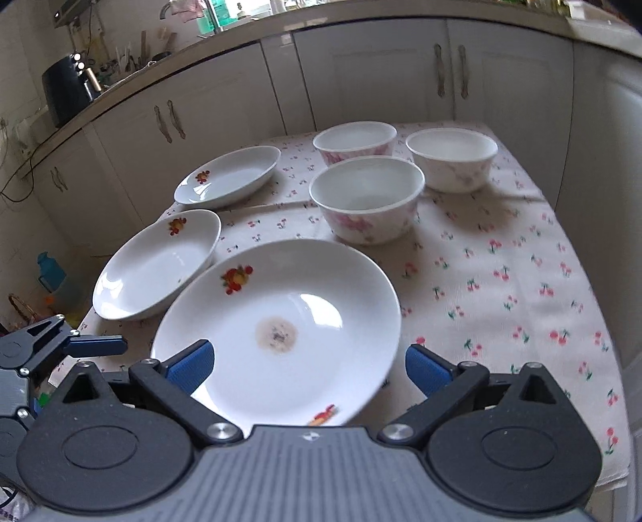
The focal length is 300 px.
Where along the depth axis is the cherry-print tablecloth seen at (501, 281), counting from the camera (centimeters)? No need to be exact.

roughly 21 cm

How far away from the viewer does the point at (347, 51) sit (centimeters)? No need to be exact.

roughly 59 cm

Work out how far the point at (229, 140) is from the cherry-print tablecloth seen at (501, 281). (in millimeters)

roughly 848 mm

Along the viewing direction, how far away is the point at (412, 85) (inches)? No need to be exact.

roughly 24 in

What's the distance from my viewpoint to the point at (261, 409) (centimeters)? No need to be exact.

roughly 18 cm

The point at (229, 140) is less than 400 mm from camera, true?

no

